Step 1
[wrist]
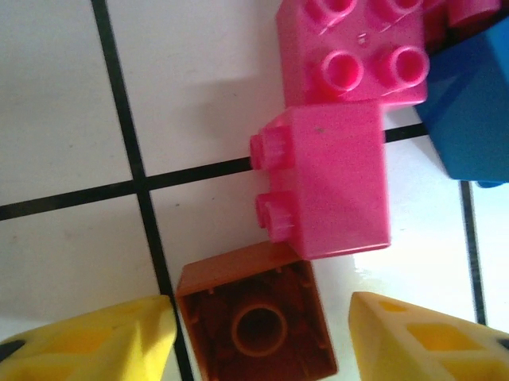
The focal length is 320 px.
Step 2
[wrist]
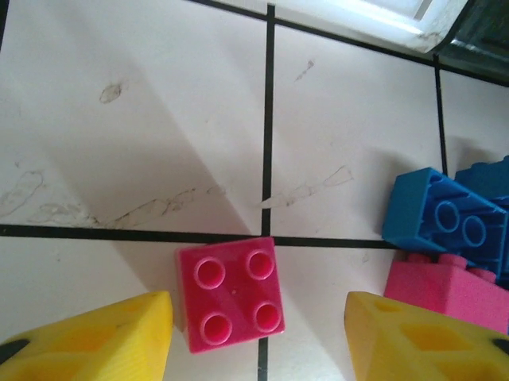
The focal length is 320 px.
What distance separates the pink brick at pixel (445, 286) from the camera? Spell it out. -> Eleven centimetres.
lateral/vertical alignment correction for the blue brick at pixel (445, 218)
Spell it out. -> Eight centimetres to the right; zero centimetres up.
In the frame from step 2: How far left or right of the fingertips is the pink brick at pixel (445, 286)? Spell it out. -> Seven centimetres to the right.
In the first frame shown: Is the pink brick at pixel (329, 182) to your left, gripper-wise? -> No.
